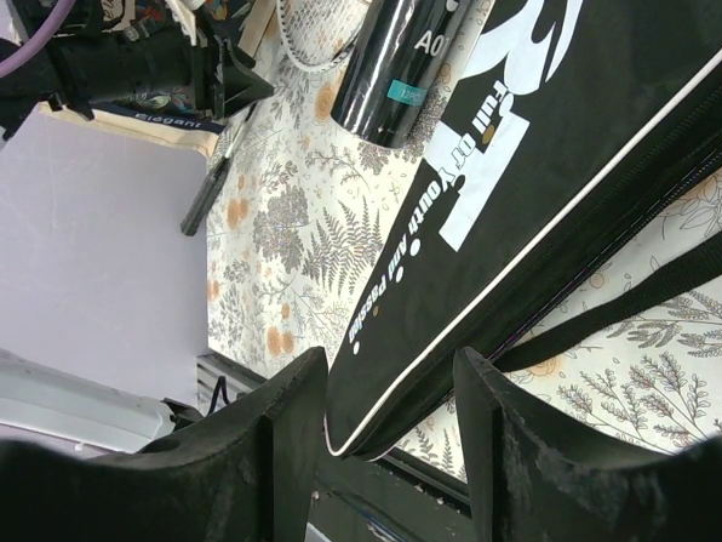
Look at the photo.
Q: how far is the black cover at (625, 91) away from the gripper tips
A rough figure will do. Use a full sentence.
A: The separation between the fingertips and the black cover at (625, 91) measures 16 centimeters.
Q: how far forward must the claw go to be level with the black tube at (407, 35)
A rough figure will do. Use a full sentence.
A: The fingertips would draw level with the black tube at (407, 35) after a forward move of 27 centimeters.
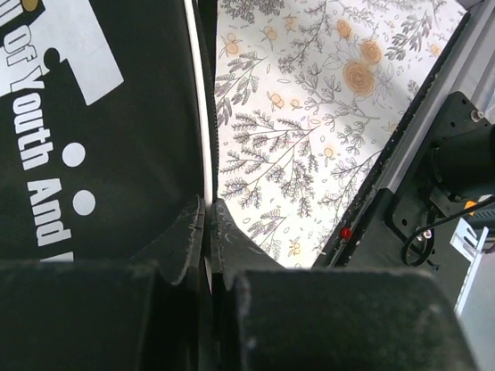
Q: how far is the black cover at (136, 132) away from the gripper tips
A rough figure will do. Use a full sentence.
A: The separation between the fingertips and the black cover at (136, 132) measures 5 centimeters.
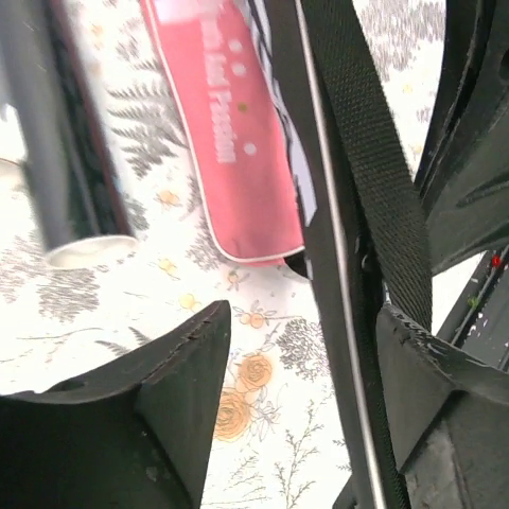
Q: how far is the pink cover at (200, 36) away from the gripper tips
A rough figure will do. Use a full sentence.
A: The separation between the fingertips and the pink cover measures 33 centimeters.
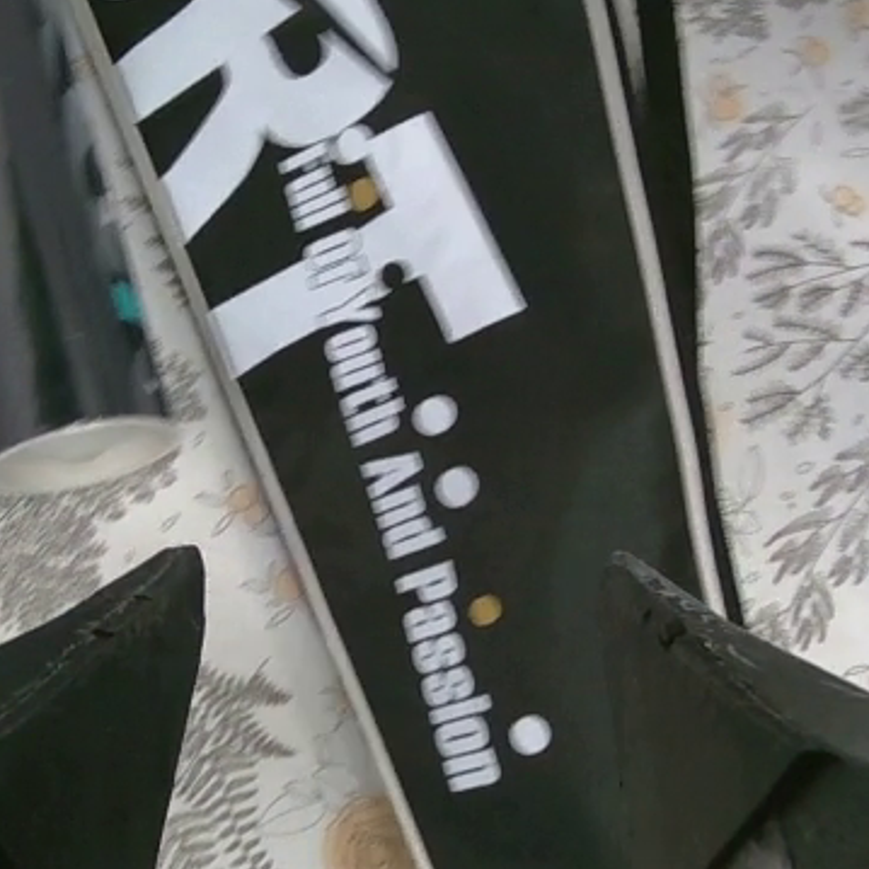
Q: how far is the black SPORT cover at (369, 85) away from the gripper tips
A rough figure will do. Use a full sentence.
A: The separation between the fingertips and the black SPORT cover measures 24 centimeters.
